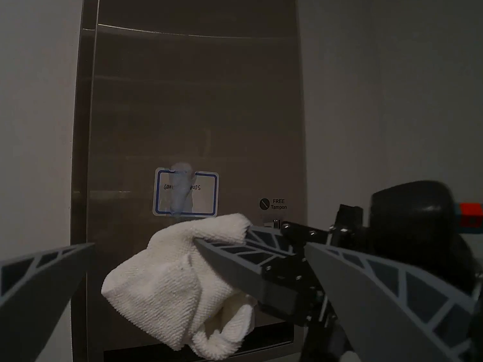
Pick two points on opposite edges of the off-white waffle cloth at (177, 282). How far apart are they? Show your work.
True size: about 9.0 cm
Opposite edges: (174, 224), (182, 348)
Size in pixels = sqrt((182 - 174)^2 + (348 - 224)^2) = 124 px
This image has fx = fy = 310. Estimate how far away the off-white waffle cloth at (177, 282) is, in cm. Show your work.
Depth = focal length * true size / size in pixels = 310 * 9.0 / 124 = 22.5 cm
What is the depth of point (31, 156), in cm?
39.1
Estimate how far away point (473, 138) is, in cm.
48.1
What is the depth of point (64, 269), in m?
0.092
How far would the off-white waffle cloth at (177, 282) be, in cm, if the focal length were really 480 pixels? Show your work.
Depth = focal length * true size / size in pixels = 480 * 9.0 / 124 = 34.8 cm
